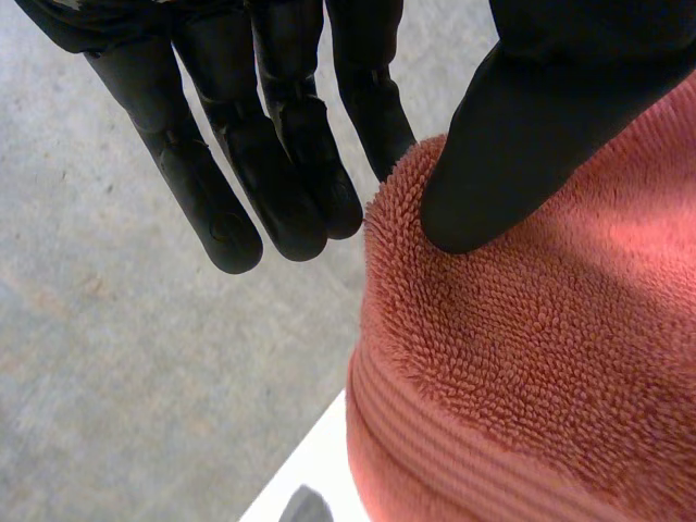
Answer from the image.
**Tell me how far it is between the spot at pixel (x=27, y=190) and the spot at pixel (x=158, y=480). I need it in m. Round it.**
approximately 0.46 m

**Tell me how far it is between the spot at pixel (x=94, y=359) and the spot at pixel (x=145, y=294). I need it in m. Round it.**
approximately 0.11 m

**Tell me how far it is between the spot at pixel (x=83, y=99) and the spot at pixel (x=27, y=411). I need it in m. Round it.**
approximately 0.45 m

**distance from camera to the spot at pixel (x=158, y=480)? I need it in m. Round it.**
approximately 0.64 m

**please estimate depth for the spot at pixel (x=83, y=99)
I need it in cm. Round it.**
approximately 61 cm

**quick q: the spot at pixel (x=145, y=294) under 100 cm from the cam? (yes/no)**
yes

